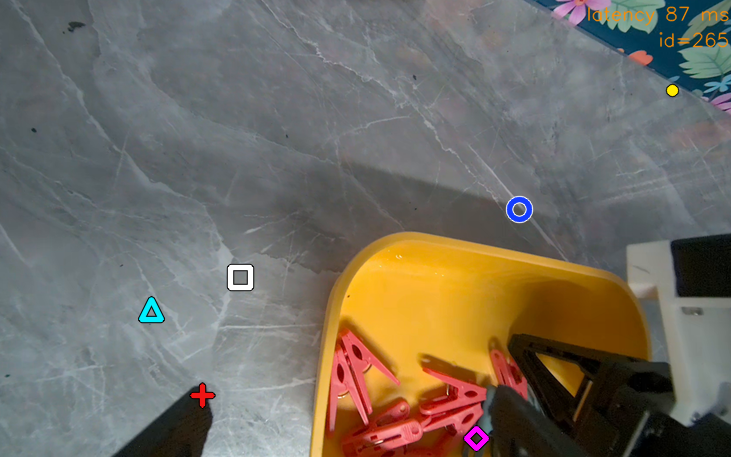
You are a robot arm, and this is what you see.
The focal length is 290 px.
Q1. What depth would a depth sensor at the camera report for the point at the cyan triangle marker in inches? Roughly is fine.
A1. 7

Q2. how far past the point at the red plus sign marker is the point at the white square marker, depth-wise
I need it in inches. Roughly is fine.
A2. 4

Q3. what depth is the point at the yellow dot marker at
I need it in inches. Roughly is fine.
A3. 16

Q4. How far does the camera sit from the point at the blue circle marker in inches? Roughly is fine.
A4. 11

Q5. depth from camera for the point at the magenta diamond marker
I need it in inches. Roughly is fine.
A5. 9

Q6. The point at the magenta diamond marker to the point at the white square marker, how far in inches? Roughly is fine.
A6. 8

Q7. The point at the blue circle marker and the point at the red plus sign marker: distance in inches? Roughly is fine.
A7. 11

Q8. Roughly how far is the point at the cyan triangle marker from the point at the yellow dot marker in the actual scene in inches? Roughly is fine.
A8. 24

